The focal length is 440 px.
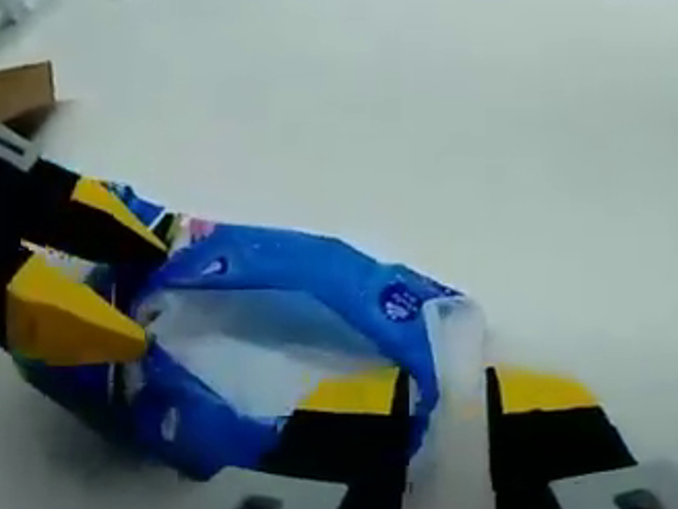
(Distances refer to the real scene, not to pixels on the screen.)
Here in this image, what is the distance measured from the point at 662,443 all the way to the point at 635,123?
17.3 centimetres

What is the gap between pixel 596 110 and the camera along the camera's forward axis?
20.4cm

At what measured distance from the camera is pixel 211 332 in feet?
0.493

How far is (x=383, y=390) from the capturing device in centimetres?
10.4

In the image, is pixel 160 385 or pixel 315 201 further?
pixel 315 201

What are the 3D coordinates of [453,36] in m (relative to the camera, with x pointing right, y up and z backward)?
(0.074, 0.148, -0.262)

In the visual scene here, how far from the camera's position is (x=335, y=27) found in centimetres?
29.8

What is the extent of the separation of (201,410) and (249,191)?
136 mm

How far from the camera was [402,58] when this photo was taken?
0.859 ft

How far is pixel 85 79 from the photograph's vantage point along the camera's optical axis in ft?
1.228

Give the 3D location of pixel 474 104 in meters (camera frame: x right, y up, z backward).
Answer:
(0.076, 0.085, -0.228)

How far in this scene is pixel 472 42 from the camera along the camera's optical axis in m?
0.255

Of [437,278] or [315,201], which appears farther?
[315,201]

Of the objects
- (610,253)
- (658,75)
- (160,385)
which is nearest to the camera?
(160,385)

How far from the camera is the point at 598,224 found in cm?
17.5

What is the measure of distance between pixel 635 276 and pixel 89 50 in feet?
1.819

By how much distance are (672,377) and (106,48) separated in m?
0.550

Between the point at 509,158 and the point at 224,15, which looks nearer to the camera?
the point at 509,158

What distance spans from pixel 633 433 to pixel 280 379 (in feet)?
0.435

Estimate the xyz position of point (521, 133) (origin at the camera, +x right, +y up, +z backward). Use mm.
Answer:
(96, 64, -210)

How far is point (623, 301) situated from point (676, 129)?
11.7cm

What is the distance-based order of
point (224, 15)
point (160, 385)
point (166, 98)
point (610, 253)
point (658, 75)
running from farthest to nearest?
point (224, 15)
point (166, 98)
point (658, 75)
point (610, 253)
point (160, 385)

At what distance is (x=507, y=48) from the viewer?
0.801ft
